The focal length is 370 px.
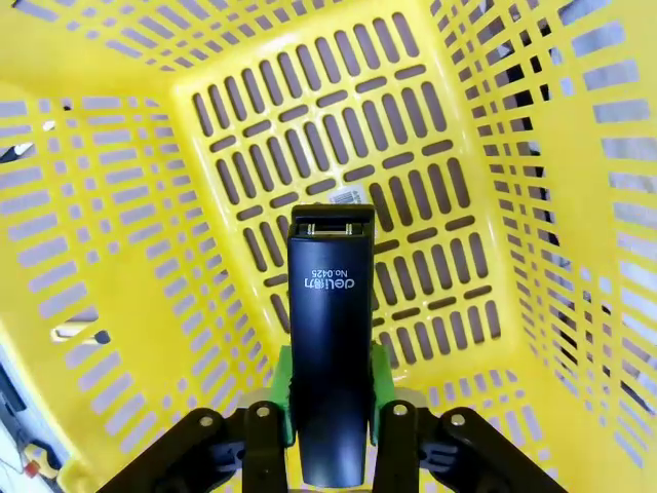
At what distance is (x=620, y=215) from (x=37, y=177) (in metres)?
0.24

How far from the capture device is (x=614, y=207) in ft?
0.36

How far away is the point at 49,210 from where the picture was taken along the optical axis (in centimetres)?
13.5

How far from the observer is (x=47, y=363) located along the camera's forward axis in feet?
0.38

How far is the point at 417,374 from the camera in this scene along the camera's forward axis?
27.7 centimetres

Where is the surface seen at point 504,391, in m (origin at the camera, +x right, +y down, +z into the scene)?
(0.125, 0.097, 0.233)

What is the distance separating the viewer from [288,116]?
241 mm

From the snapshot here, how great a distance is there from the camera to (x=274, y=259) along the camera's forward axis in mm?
270

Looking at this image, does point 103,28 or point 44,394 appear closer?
point 44,394

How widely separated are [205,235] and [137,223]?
6.3 centimetres

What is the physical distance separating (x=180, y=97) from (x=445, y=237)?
0.706ft

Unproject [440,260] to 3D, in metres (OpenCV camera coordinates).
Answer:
(0.079, 0.004, 0.254)

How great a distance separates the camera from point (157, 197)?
0.21 meters

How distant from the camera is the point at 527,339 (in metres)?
0.24

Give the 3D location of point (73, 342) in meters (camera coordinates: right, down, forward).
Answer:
(-0.111, 0.038, 0.132)

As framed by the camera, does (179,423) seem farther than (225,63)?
No

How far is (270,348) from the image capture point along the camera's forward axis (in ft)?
0.94

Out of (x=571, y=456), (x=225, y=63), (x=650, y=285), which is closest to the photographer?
(x=650, y=285)

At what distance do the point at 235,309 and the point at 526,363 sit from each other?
21.7 centimetres

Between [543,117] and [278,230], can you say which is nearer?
[543,117]

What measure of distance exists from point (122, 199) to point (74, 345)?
0.09 meters

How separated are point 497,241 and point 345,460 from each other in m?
0.18

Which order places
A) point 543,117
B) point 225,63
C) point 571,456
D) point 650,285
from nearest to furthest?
point 650,285
point 543,117
point 571,456
point 225,63
